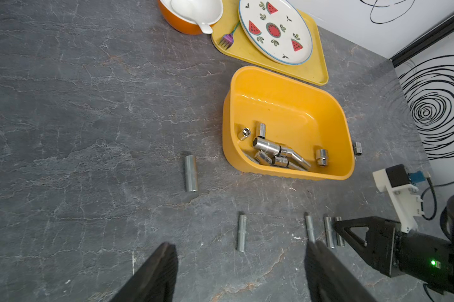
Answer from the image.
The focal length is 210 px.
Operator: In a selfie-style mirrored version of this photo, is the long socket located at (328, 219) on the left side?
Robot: yes
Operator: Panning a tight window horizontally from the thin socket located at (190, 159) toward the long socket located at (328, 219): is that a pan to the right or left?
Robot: right
